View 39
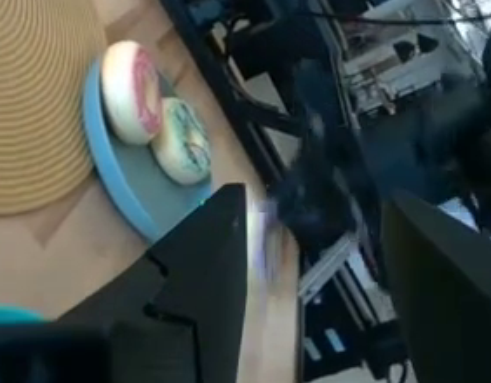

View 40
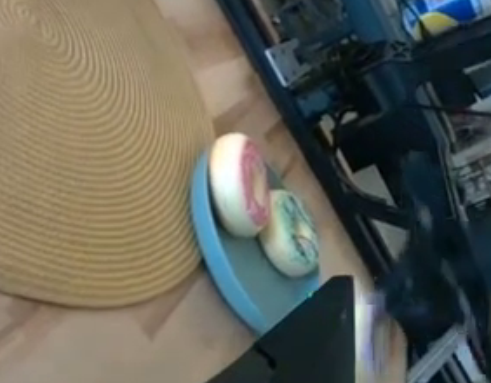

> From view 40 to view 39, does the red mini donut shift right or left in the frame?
left
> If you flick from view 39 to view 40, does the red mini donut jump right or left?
right
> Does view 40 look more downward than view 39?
no
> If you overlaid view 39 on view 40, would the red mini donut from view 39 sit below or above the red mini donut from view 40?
above
